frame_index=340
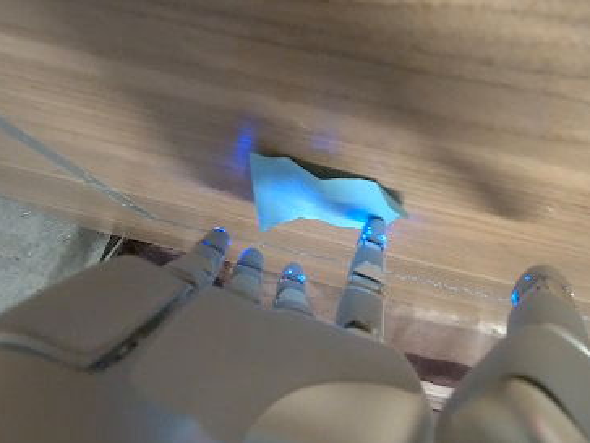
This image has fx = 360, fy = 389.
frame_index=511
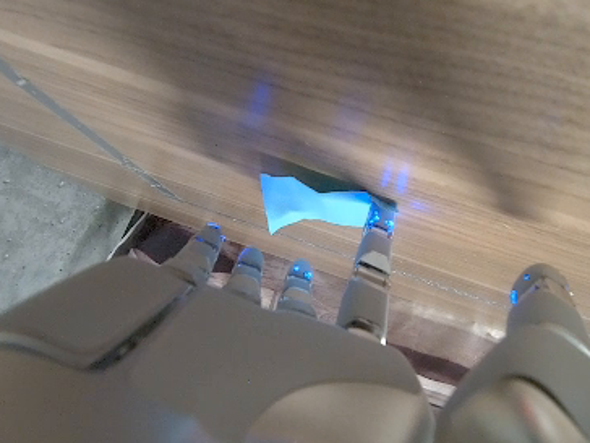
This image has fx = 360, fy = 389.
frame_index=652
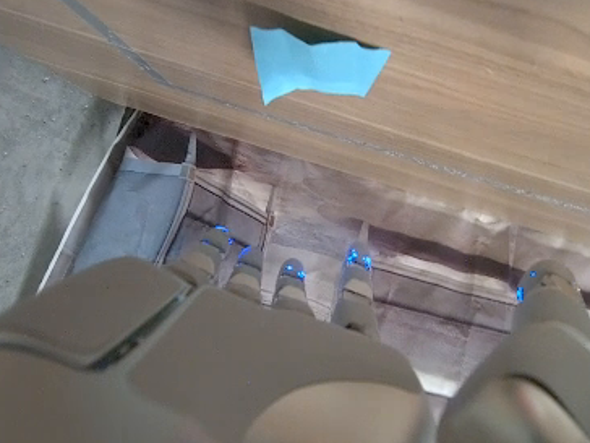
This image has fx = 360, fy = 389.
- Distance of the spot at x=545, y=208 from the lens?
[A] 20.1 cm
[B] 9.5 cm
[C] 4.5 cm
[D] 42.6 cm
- D
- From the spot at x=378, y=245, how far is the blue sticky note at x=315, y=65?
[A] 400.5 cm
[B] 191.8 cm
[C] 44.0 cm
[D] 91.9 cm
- C
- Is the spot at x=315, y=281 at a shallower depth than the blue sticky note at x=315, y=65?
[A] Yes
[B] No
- B
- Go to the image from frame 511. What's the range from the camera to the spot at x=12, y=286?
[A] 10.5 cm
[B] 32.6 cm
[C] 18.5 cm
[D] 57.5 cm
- D
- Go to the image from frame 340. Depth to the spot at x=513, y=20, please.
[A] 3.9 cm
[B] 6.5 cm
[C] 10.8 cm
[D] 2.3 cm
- B
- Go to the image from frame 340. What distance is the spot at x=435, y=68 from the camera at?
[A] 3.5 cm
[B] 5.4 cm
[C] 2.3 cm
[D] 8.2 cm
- D
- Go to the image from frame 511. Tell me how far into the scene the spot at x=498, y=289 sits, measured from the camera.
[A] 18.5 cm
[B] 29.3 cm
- B
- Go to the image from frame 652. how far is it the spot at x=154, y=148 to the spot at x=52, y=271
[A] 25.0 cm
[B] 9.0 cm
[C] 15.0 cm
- A
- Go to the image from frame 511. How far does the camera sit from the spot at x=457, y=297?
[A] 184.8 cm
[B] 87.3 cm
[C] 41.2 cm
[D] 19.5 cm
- C
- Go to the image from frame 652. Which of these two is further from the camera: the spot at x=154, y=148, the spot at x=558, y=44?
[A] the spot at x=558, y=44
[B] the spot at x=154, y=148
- B
